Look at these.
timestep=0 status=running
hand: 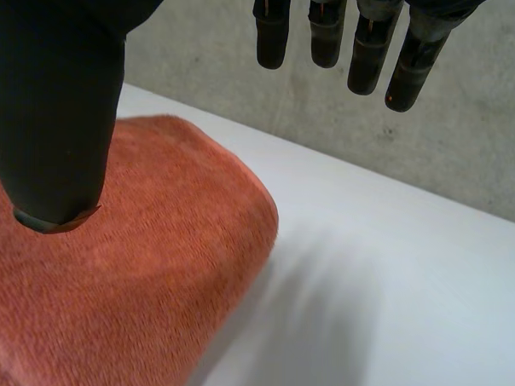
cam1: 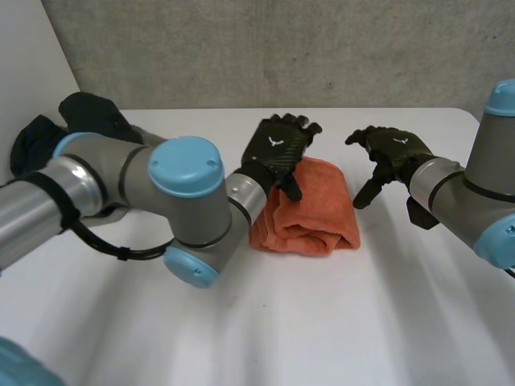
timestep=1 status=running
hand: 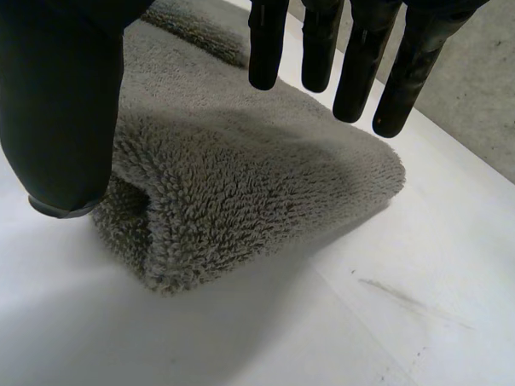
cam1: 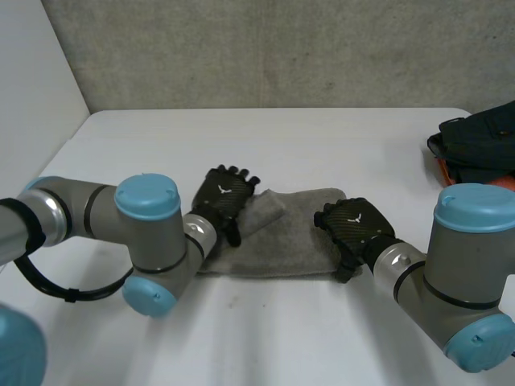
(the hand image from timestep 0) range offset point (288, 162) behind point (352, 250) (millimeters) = 202
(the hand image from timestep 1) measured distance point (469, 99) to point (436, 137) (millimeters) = 118
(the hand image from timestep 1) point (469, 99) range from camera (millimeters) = 568
